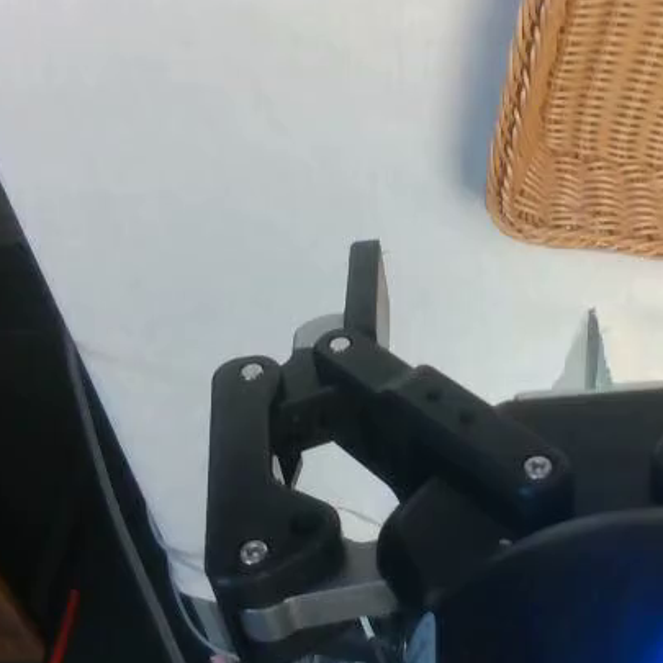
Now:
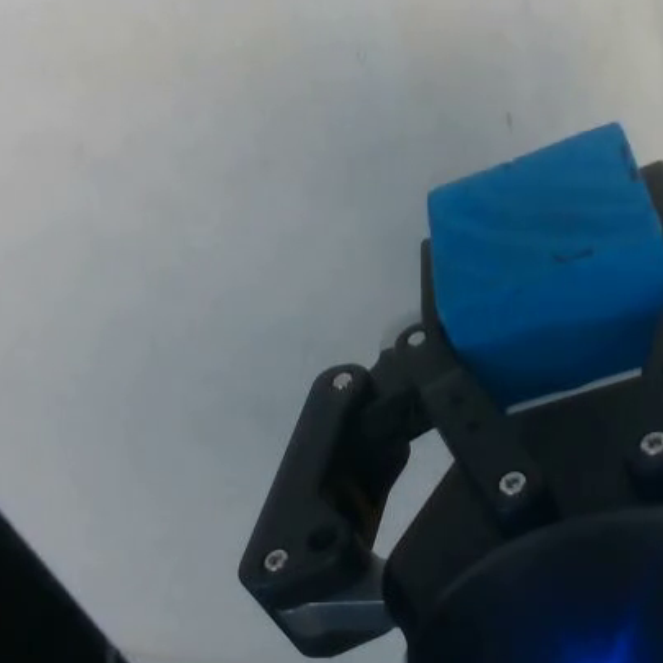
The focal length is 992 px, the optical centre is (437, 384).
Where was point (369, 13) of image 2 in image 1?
out of view
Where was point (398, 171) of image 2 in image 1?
out of view
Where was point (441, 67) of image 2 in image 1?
out of view
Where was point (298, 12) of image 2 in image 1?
out of view
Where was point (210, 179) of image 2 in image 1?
out of view
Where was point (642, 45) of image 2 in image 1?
out of view
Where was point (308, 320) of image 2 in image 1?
out of view
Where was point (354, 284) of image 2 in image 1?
out of view
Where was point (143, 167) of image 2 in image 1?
out of view
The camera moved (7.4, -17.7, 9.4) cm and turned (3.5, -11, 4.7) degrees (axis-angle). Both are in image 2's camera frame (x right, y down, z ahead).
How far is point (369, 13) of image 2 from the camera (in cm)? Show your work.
Match in image 1: out of view, so can't triangulate
Depth by eye ≈ 33.8 cm
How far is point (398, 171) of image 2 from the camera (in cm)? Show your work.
Match in image 1: out of view, so can't triangulate
Depth by eye ≈ 37.8 cm
